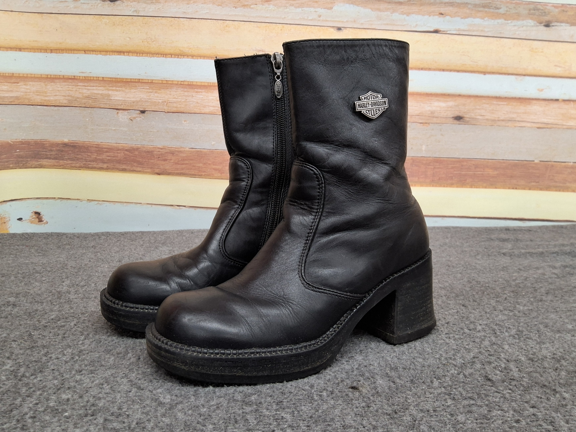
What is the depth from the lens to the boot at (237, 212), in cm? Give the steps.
Edges: (278, 53), (142, 332)
Real span across the line of sight ≈ 31.3 cm
Apparent span = sqrt((278 - 142)^2 + (332 - 53)^2) = 310 px
Focal length ≈ 420 px
Depth = focal length * real span / apparent span = 420 * 31.3 / 310 = 42.4 cm
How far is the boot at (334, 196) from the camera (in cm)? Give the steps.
Edges: (293, 40), (293, 378)
Real span across the line of sight ≈ 27.8 cm
Apparent span = 378 - 40 = 338 px
Depth = focal length * real span / apparent span = 420 * 27.8 / 338 = 34.5 cm
